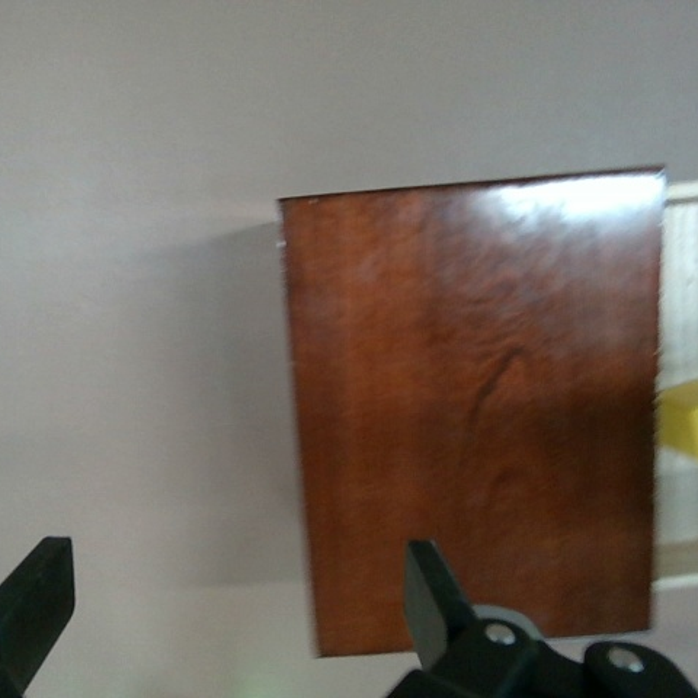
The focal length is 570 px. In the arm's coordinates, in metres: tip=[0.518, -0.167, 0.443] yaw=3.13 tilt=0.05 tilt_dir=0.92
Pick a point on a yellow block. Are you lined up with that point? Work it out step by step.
Yellow block: at (697, 407)
Where the gripper would land: (276, 359)
Error right in the picture ≈ 0.334 m
Error up in the picture ≈ -0.021 m
Picture right, in the arm's axes = (cos(yaw), sin(yaw)) = (cos(3.13), sin(3.13)) = (-1.000, 0.012)
Picture up, in the arm's axes = (-sin(yaw), cos(yaw)) = (-0.012, -1.000)
Move = error right * picture right + error up * picture up = 0.334 * (-1.000, 0.012) + (-0.021) * (-0.012, -1.000) = (-0.334, 0.025) m
Target = tip + move = (0.518, -0.167) + (-0.334, 0.025) = (0.184, -0.142) m
Length of the move = sqrt((-0.334)^2 + 0.025^2) = 0.335 m
Lined up (within 0.02 m)? 0.335 >= 0.02, so no
